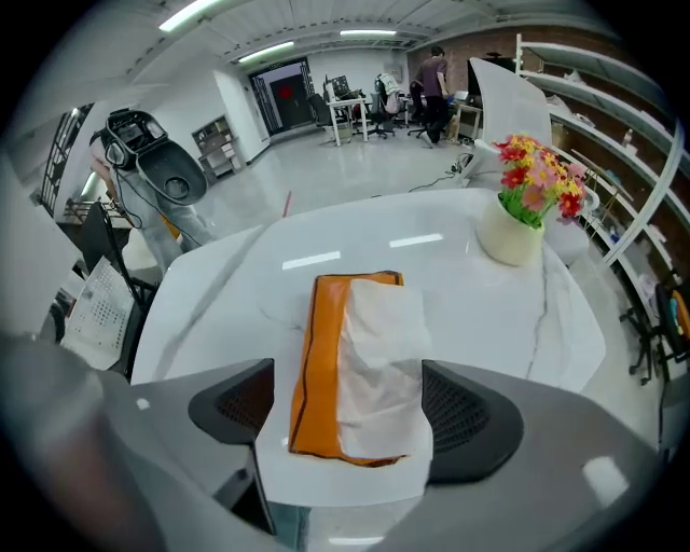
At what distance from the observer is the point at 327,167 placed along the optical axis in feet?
5.787

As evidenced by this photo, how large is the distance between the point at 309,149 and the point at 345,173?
177.2 centimetres

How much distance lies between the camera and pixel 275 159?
2.608m

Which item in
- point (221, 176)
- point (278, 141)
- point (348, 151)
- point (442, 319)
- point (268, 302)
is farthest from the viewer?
point (278, 141)

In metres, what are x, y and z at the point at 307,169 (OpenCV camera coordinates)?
(-0.476, -1.429, 1.826)

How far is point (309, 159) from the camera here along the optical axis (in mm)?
2129

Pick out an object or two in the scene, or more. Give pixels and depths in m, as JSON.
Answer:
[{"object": "orange tissue box", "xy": [322, 366], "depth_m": 0.108}]

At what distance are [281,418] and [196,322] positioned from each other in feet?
0.781

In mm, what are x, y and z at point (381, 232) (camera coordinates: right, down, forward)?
(67, -90, 290)

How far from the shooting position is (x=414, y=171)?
140.0 cm

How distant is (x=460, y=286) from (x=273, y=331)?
10.90 inches

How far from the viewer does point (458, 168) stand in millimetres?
1306

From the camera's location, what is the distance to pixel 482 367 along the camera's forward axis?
5.75 inches

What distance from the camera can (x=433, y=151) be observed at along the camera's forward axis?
5.891ft

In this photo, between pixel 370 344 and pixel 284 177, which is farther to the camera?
pixel 284 177

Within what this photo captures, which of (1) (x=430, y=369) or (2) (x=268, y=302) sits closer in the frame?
(1) (x=430, y=369)

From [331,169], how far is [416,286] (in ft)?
6.513

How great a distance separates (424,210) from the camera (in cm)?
31.1
